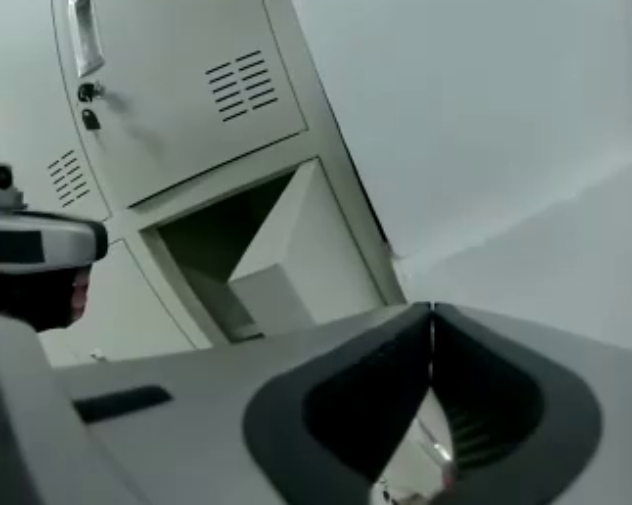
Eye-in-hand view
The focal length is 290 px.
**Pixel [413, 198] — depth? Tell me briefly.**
Pixel [413, 198] has a depth from the camera of 29.8 centimetres.

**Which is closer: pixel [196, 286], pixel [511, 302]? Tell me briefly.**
Out of pixel [196, 286] and pixel [511, 302], closest to the camera is pixel [511, 302].

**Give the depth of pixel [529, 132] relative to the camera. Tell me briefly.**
Seen from the camera, pixel [529, 132] lies at a depth of 24.5 centimetres.

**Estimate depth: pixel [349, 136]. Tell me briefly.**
In camera coordinates, pixel [349, 136] has a depth of 27.7 centimetres.

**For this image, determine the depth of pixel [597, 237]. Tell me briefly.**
Looking through the camera, pixel [597, 237] is about 26.6 centimetres away.

